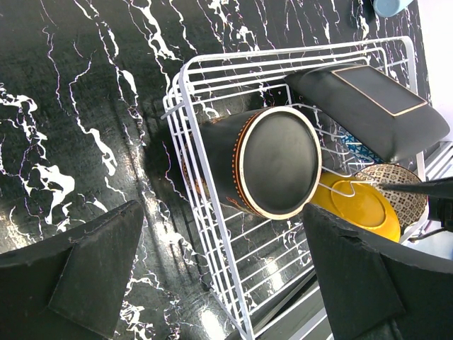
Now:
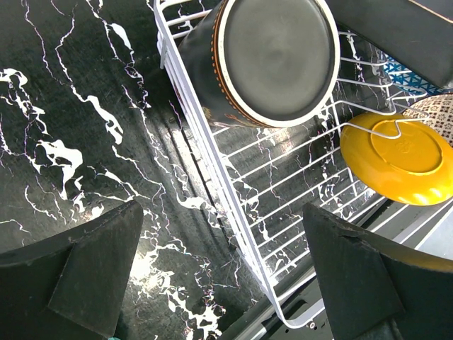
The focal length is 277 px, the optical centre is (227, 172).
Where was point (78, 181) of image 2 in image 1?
[66, 207]
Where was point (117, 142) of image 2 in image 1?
[110, 173]
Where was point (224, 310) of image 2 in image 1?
out of view
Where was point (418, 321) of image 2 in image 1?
on the gripper
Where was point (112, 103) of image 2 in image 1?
[111, 137]
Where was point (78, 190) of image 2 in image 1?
[65, 216]
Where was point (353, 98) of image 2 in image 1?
hidden
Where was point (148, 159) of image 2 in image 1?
[136, 193]
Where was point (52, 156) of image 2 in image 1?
[46, 180]
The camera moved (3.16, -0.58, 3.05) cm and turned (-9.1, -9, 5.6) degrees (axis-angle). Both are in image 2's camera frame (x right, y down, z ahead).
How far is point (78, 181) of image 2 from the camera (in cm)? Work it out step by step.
Match in image 1: (66, 207)
Lens distortion: small
Without the rotation = (66, 207) rotated by (9.1, 9, -5.6) degrees = (123, 174)
Disparity in x = 123 − 78 = 45 px
Pixels from centre = 123 − 227 = -104 px
Depth = (focal length × move right − pixels from centre × move ahead) ÷ disparity = (277 × 3.16 − (-104) × 3.05) ÷ 45 = (875.32 − (-317.2)) ÷ 45 = 1192.52 ÷ 45 = 26.5 cm
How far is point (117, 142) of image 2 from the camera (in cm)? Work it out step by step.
Match in image 1: (110, 173)
Lens distortion: small
Without the rotation = (110, 173) rotated by (9.1, 9, -5.6) degrees = (156, 139)
Disparity in x = 156 − 117 = 39 px
Pixels from centre = 156 − 227 = -71 px
Depth = (focal length × move right − pixels from centre × move ahead) ÷ disparity = (277 × 3.16 − (-71) × 3.05) ÷ 39 = (875.32 − (-216.55)) ÷ 39 = 1091.87 ÷ 39 = 28.0 cm
